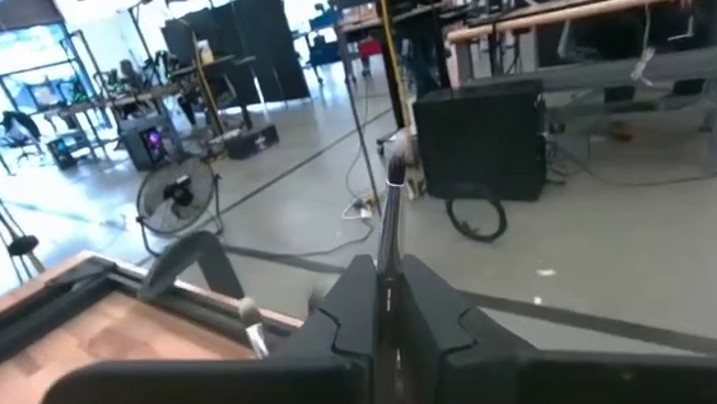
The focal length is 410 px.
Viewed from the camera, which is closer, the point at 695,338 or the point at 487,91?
the point at 695,338

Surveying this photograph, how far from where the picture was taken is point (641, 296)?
1355 mm

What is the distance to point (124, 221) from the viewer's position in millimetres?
3013

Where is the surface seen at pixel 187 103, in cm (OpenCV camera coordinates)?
(-186.8, -107.2, 443.3)

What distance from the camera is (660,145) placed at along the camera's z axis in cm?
225.8

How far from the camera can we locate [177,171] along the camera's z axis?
2.623 m

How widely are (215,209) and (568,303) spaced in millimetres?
2267

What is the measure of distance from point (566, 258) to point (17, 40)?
5.790 metres

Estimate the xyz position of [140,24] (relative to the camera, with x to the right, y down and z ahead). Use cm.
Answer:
(-243.1, -197.6, 448.4)

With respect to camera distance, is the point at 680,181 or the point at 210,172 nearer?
the point at 680,181

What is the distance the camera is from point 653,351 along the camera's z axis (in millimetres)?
1166

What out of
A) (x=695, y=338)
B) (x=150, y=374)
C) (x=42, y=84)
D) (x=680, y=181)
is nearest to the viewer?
(x=150, y=374)

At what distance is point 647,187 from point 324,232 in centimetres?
155.7

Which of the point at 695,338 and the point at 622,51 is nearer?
the point at 695,338

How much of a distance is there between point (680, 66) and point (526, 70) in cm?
70.4

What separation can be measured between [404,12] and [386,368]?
8.458 ft

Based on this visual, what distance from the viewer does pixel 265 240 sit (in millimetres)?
2341

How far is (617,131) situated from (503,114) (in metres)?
1.034

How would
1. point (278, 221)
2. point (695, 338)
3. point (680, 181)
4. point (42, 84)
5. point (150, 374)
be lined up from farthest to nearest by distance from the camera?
point (42, 84)
point (278, 221)
point (680, 181)
point (695, 338)
point (150, 374)

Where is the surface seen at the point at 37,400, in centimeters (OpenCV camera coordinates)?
(-25.4, 15.7, 31.3)

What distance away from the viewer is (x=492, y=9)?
231.4cm

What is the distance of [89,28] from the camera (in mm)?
4467

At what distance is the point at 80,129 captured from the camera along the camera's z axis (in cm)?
461.6
